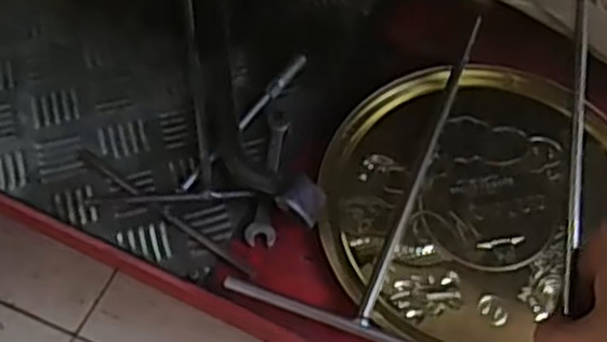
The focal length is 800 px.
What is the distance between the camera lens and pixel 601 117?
65.1cm

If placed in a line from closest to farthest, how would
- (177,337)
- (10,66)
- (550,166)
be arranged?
(550,166)
(10,66)
(177,337)

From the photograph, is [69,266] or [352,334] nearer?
[352,334]

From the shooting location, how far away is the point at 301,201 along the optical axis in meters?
0.59

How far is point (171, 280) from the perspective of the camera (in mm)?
604

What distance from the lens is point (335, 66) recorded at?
0.70m

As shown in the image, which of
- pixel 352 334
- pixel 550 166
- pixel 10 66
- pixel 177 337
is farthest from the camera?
pixel 177 337

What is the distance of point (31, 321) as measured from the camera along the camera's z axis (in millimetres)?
929

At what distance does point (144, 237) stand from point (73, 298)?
14.42 inches

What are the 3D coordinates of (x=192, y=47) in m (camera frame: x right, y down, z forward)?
(-0.095, -0.106, 0.697)

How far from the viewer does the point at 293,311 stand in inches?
22.53

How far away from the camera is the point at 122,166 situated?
647 millimetres

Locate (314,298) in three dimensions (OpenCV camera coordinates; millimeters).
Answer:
(8, 94, 594)

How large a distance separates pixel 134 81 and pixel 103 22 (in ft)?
0.27

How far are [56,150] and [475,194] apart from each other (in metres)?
0.34

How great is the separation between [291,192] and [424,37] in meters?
0.21

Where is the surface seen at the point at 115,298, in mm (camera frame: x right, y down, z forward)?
(-217, 147, 940)

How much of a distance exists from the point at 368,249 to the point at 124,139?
220mm

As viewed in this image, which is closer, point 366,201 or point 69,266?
point 366,201

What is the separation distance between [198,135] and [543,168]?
0.28m

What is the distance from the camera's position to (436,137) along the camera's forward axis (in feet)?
2.11

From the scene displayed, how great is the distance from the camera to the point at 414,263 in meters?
0.60

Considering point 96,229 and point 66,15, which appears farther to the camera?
point 66,15
